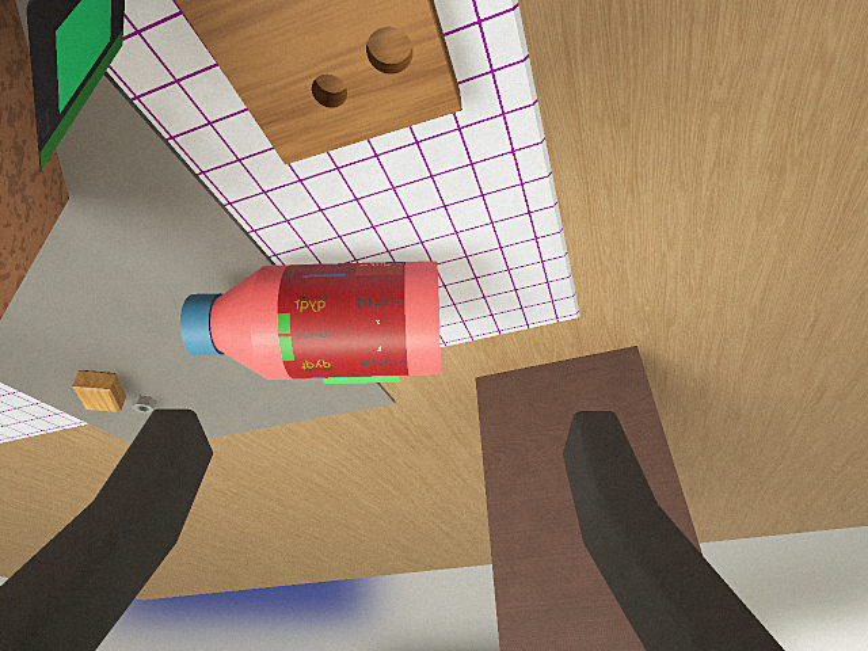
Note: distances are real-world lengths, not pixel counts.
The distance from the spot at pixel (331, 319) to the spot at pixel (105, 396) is 20.7 cm.
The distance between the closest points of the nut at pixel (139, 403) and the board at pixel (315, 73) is 24.7 cm.
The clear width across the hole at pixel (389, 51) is 1.5 cm.
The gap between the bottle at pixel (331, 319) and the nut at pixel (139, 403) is 13.8 cm.
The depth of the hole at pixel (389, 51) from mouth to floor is 0.6 cm.
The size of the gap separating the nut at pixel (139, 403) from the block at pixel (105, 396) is 0.6 cm.
